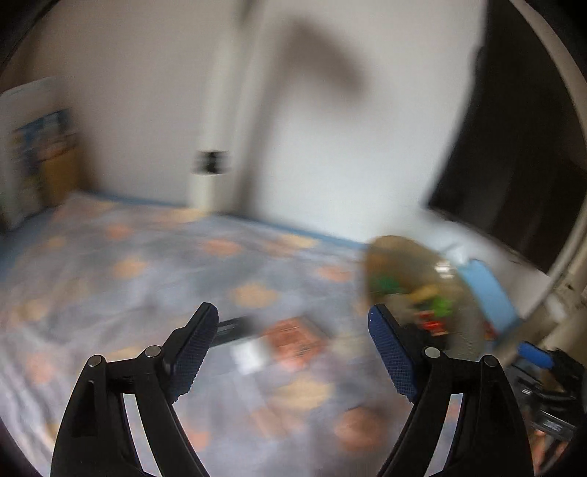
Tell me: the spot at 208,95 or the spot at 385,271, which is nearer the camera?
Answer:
The spot at 208,95
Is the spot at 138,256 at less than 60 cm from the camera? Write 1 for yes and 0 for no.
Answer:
1
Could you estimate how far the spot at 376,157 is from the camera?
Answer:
~36.2 cm
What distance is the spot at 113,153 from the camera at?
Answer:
~32.6 cm
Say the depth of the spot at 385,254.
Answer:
~38.5 cm
